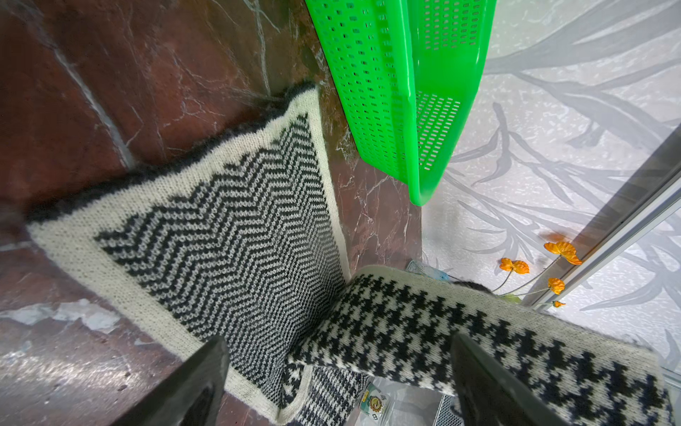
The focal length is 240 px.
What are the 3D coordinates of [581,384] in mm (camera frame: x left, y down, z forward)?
(-194, 129, 190)

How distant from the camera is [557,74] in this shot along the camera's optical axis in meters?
0.349

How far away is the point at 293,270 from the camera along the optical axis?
0.274 meters

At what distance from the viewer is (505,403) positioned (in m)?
0.063

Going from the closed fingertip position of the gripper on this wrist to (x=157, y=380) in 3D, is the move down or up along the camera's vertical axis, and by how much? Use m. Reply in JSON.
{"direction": "down", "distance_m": 0.068}

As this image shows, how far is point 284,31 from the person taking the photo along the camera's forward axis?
18.5 cm

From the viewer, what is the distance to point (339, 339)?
280 millimetres

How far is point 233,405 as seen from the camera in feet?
0.848

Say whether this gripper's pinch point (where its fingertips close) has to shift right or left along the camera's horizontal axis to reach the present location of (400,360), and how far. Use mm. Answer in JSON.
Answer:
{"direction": "right", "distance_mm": 61}

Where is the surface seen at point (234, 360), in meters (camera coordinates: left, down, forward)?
(0.102, 0.136, 0.234)

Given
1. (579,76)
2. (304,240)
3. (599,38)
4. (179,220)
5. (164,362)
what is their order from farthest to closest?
(579,76) → (599,38) → (304,240) → (164,362) → (179,220)

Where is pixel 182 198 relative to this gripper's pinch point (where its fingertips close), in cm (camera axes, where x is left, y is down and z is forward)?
(10.1, -5.9, 5.9)

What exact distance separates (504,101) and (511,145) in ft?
0.302

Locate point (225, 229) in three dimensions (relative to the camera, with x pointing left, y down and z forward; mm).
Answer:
(89, 13, 188)

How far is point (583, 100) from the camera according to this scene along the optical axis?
13.97 inches

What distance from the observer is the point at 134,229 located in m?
0.139

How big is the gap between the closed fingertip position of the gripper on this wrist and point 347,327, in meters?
0.207

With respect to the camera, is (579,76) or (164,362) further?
(579,76)

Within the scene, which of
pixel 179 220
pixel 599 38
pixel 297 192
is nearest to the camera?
pixel 179 220

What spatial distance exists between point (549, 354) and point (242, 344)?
0.922 ft

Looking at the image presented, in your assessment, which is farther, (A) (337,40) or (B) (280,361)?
(B) (280,361)

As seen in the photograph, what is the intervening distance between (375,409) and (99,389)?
0.773 meters

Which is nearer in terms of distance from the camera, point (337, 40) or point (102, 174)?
point (102, 174)

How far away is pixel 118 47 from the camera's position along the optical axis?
11.6 centimetres

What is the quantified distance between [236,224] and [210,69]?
0.104 m

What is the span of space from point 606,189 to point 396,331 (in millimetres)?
483

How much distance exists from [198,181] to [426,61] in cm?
37.6
